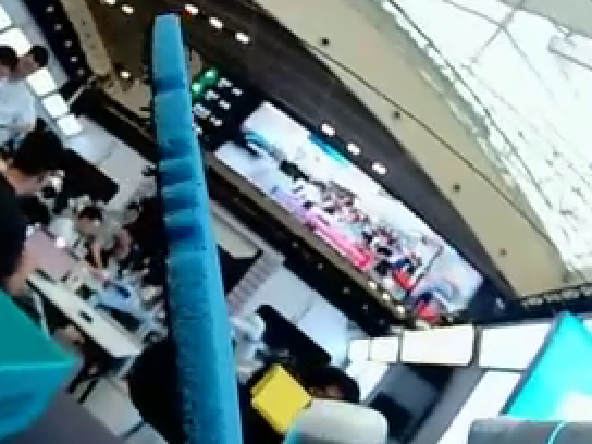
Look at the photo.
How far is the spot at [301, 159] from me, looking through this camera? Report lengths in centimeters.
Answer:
Around 697 centimeters.
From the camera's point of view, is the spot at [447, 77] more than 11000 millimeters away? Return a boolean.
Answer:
False
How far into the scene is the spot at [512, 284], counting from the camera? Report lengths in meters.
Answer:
Around 6.31 meters.
